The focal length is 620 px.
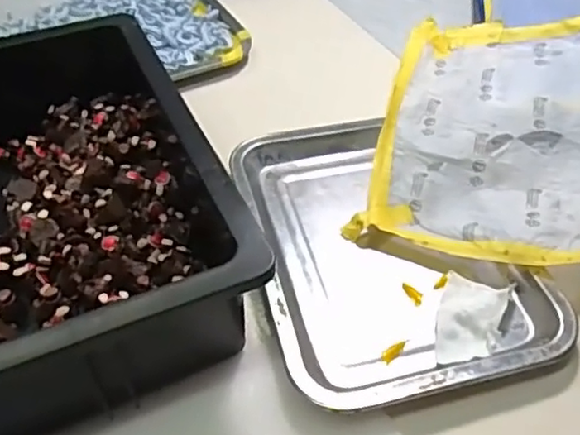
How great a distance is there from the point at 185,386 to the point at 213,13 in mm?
436

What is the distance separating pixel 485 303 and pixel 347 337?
0.091 metres

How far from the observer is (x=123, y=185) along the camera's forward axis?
1.468ft

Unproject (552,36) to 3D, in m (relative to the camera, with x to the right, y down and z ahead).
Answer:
(0.233, -0.161, 0.544)

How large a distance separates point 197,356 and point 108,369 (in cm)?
5.5

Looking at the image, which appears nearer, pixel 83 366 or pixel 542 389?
pixel 83 366

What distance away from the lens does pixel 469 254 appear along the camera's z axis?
1.398 ft

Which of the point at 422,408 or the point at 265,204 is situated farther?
the point at 265,204

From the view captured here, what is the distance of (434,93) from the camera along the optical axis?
521 millimetres

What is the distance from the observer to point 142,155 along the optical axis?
467mm

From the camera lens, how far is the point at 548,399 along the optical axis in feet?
1.196

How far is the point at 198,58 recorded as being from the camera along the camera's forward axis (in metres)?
0.622

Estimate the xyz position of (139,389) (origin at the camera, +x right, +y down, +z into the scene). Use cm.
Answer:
(-8.3, 9.5, 35.1)

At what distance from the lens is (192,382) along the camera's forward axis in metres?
0.371

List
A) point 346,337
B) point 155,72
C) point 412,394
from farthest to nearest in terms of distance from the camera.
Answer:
point 155,72, point 346,337, point 412,394

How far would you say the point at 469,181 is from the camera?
471 mm

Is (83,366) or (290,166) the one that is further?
(290,166)

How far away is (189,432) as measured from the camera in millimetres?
351

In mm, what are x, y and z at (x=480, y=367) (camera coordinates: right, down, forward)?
(112, 89, 365)

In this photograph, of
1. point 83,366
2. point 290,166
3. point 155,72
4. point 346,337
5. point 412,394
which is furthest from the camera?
point 290,166

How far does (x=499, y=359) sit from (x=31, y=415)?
0.260m

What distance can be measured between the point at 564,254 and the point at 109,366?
0.291 metres

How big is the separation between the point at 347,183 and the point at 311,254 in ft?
0.281
